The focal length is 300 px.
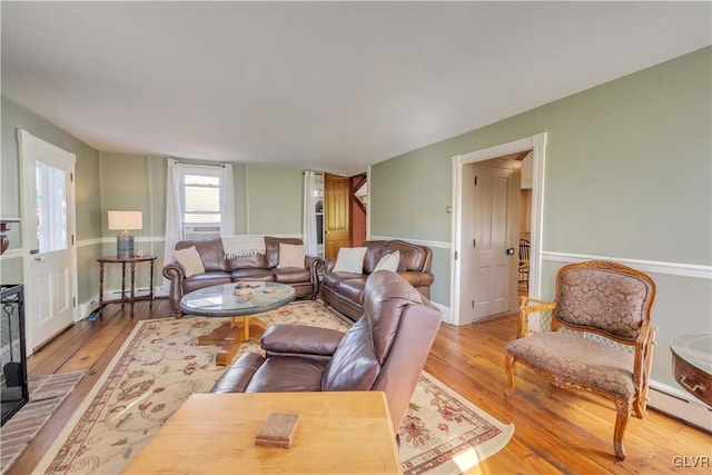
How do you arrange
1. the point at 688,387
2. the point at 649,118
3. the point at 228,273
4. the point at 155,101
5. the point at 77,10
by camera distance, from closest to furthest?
the point at 688,387
the point at 77,10
the point at 649,118
the point at 155,101
the point at 228,273

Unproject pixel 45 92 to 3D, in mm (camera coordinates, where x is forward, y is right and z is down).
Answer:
(2400, -2512, -1169)

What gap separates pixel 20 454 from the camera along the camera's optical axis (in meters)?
1.56

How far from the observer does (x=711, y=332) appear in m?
1.82

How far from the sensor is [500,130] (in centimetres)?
305

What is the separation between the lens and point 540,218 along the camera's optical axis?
8.85ft

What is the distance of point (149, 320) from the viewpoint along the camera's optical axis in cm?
365

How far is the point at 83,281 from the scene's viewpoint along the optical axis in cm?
391

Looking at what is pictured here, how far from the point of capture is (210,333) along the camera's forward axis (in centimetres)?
318

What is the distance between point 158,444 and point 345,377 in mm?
657

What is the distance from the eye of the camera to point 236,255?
4.70m

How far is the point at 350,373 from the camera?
1.22 metres

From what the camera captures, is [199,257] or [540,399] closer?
[540,399]

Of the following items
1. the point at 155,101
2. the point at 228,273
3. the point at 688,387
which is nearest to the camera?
the point at 688,387

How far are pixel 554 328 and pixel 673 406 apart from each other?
744mm

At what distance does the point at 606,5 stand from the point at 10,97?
13.9 ft

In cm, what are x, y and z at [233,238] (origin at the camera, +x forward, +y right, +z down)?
(483, -200, 2)

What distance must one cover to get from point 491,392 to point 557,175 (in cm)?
188

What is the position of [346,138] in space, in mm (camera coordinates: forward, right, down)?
(3730, -119, -1243)

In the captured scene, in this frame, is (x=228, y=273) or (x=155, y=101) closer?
(x=155, y=101)

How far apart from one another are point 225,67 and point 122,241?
11.8ft

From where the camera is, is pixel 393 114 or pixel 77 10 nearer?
pixel 77 10

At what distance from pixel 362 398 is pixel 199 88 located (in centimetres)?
250
